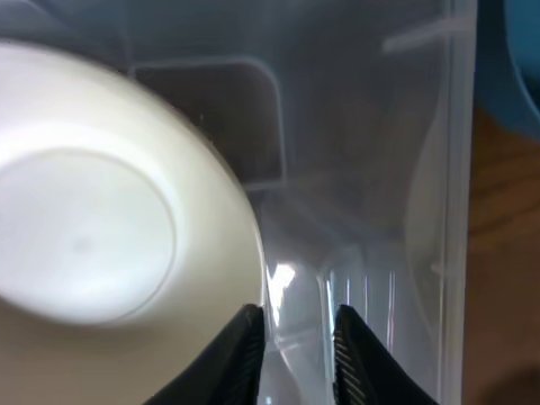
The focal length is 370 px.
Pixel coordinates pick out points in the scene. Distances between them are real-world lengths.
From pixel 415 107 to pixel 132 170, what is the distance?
0.167m

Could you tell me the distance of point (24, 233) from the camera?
18.9 cm

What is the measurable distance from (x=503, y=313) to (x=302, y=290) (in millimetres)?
164

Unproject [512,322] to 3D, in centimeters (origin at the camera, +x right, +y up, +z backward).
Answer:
(18.8, -9.3, -26.9)

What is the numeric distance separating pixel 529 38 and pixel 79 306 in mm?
314

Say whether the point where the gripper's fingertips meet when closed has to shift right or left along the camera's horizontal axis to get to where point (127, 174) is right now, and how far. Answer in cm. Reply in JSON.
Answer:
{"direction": "left", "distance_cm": 7.6}

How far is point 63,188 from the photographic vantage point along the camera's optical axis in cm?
18.4

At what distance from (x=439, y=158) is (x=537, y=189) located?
0.087 m

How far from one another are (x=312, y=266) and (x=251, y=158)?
0.255 ft

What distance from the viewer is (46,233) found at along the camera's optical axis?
19.0 centimetres

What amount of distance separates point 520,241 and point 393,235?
4.13 inches

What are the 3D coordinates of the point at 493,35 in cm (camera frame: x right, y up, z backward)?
(10.4, 7.8, -16.2)

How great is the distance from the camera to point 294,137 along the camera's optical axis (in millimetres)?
210

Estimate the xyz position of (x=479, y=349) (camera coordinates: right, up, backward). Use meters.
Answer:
(0.162, -0.113, -0.269)

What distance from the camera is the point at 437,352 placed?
0.858ft

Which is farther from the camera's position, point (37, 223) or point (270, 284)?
point (270, 284)

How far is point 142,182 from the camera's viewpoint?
187mm

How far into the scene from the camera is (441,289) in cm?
25.1

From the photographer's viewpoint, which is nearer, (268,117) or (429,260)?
(268,117)

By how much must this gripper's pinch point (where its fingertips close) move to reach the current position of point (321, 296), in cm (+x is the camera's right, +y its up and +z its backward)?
(2.7, -2.6, -14.0)

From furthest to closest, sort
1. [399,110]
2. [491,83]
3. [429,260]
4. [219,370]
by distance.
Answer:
[429,260], [399,110], [491,83], [219,370]

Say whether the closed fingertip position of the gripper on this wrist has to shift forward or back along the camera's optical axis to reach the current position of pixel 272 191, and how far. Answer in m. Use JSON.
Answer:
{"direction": "forward", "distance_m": 0.119}

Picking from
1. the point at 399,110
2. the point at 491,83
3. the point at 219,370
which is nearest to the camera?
the point at 219,370

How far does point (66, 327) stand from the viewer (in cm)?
20.0

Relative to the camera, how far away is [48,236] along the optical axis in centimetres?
19.1

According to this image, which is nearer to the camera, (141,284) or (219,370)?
(219,370)

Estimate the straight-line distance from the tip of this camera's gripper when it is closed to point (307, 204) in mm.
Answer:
130
